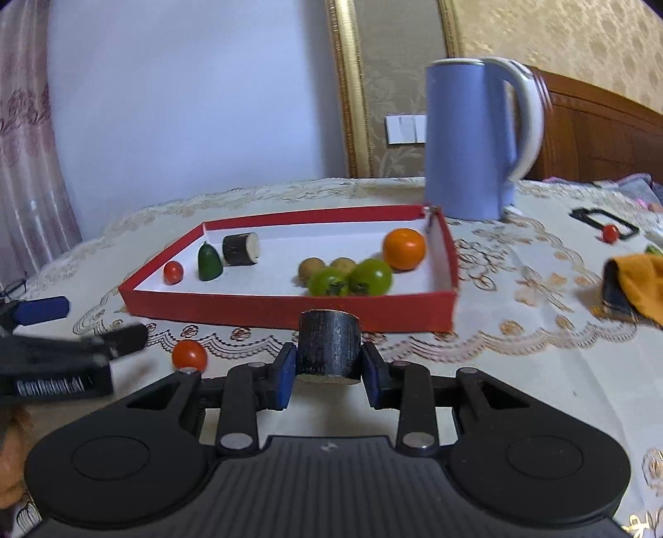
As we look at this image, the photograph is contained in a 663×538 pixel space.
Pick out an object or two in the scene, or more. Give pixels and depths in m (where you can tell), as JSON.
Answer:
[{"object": "orange cloth", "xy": [638, 290]}, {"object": "dark cylinder", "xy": [241, 248], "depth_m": 0.330}, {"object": "loose red tomato", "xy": [189, 355], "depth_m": 0.196}, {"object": "red tray", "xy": [290, 311], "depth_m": 0.227}, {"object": "green cone", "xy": [209, 262], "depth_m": 0.321}, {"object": "blue kettle", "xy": [473, 141], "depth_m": 0.351}]

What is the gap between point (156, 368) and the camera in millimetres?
213

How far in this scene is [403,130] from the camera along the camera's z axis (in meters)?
0.856

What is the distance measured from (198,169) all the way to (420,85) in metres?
0.803

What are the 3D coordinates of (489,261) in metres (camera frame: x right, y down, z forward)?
(0.167, -0.015, 0.288)

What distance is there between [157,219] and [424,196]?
0.574 metres

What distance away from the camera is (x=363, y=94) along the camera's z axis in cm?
80.6

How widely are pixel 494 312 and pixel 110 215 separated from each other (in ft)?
4.521

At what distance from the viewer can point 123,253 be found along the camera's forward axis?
0.474 metres

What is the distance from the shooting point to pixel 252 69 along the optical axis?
0.847 m

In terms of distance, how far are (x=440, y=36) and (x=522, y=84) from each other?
69.8cm

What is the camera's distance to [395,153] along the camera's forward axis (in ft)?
2.940

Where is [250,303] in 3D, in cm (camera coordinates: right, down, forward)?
(-5.8, 2.1, 23.0)

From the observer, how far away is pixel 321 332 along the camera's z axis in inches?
5.06

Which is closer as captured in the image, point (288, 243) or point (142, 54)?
point (288, 243)

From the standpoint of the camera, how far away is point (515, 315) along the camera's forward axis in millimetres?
212

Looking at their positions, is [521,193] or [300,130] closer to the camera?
[521,193]

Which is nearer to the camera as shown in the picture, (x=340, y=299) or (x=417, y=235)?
(x=340, y=299)
